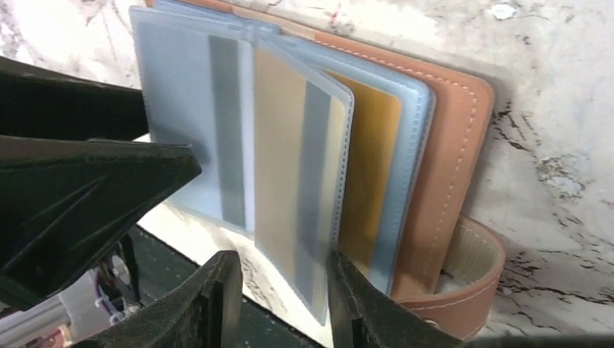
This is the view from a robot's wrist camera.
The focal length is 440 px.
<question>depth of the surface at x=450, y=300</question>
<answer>0.118 m</answer>
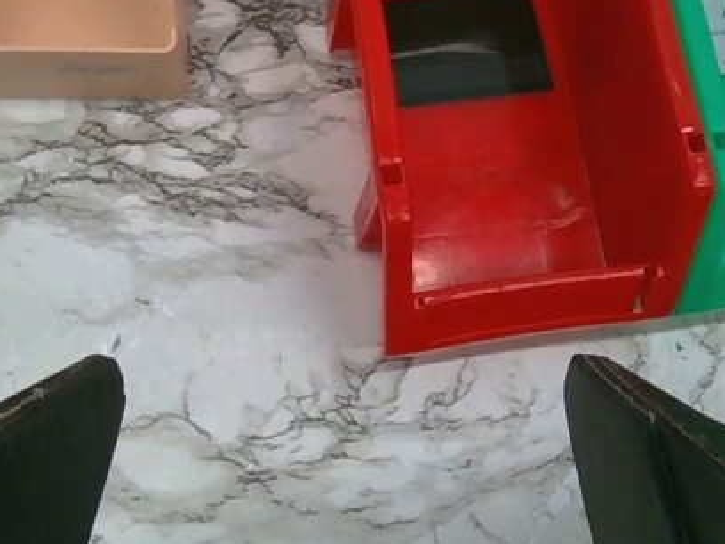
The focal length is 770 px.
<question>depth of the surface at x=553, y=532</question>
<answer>0.314 m</answer>
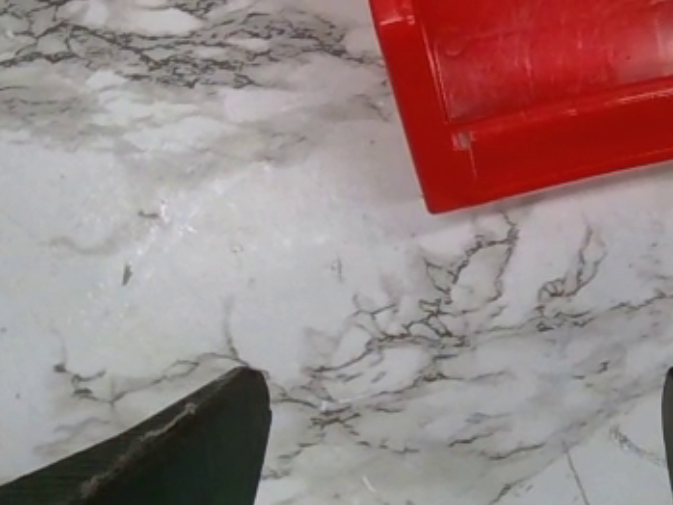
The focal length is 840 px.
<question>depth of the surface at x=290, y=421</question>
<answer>0.268 m</answer>
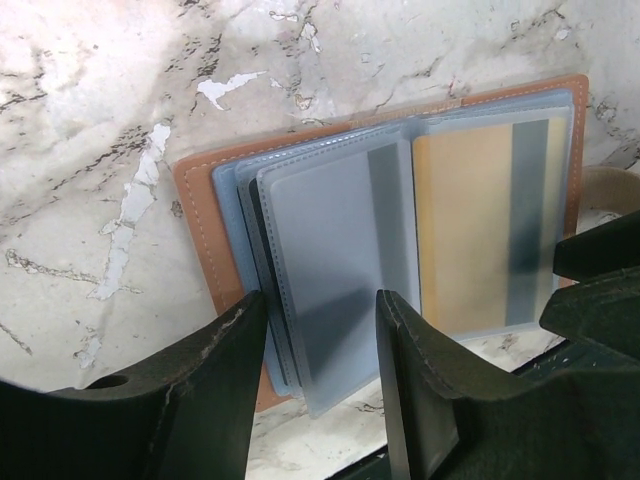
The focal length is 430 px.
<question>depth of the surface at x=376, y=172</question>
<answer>0.144 m</answer>
